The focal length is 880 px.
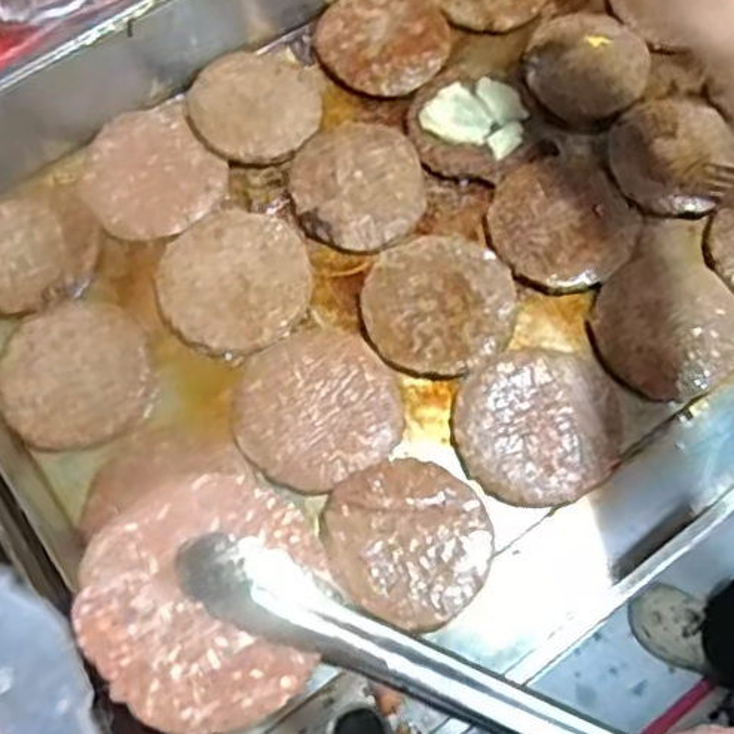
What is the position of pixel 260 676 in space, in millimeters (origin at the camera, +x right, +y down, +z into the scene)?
(-45, 133, 382)

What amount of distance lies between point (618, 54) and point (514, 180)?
13.0cm

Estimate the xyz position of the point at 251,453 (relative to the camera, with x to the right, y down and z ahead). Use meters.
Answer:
(-0.069, 0.053, 0.543)

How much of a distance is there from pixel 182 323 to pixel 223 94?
17.0 cm

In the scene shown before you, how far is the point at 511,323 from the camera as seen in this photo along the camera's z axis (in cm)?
56.1

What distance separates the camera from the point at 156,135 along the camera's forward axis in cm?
62.2

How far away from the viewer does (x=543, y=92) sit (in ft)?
2.053

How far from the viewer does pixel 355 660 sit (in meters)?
0.387

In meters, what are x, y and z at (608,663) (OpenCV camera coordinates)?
(0.363, 0.445, 1.297)

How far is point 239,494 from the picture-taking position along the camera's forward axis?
39.2cm

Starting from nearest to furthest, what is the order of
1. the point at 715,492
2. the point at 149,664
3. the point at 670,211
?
the point at 149,664 → the point at 715,492 → the point at 670,211

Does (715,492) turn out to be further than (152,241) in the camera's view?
No

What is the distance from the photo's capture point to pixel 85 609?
0.380 m

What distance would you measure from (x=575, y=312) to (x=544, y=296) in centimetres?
2.4

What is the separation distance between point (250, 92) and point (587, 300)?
0.275 m

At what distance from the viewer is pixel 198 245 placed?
1.945 feet

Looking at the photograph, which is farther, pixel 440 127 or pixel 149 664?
pixel 440 127

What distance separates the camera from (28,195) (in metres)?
0.616

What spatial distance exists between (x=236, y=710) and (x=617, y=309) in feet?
1.115

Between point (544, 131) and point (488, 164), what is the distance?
6.1cm

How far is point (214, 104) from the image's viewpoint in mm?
623

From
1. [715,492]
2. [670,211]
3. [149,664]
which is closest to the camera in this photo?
[149,664]

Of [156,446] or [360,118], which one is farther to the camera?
[360,118]
